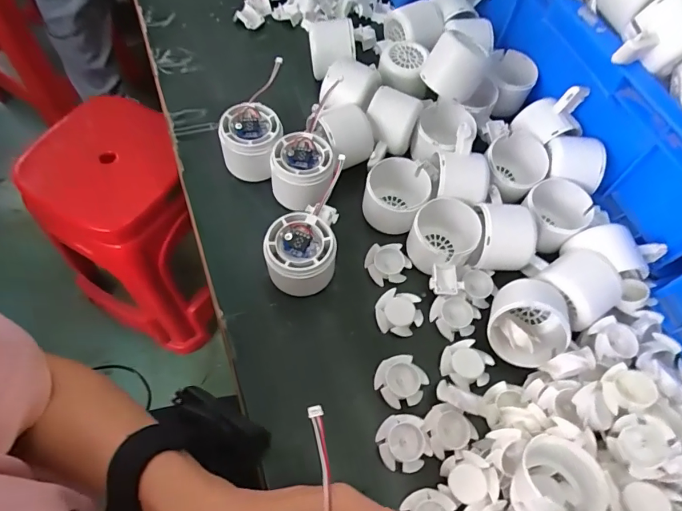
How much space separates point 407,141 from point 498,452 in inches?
11.63

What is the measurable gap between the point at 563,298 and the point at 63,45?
125.2 cm

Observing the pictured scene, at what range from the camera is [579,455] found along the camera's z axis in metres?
0.29

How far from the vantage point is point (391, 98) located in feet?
1.44

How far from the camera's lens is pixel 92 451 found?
26.9 cm

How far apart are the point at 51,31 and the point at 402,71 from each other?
104.0 centimetres

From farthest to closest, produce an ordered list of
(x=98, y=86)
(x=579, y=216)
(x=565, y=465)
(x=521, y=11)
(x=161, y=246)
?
(x=98, y=86), (x=161, y=246), (x=521, y=11), (x=579, y=216), (x=565, y=465)

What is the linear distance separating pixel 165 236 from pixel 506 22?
23.55 inches

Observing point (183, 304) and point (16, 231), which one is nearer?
point (183, 304)

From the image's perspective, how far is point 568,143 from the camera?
42.9 centimetres

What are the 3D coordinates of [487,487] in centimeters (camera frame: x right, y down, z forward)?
(10.5, 16.6, 30.4)

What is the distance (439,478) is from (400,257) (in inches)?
7.43

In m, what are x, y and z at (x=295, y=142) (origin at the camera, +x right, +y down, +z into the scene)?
(-0.042, -0.103, 0.409)

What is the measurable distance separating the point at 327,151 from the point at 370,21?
0.895 feet

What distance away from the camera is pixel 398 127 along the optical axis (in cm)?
43.9

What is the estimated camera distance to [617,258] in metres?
0.36

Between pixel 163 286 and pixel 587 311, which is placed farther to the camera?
pixel 163 286

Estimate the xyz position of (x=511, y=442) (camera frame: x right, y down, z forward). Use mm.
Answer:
(122, 134, 307)

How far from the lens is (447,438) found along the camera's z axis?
338mm

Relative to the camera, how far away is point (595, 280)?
0.36 m

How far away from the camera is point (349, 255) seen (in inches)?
15.99

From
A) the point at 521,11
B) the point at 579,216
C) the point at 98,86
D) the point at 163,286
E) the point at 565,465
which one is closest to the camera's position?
the point at 565,465

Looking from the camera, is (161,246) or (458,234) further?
(161,246)
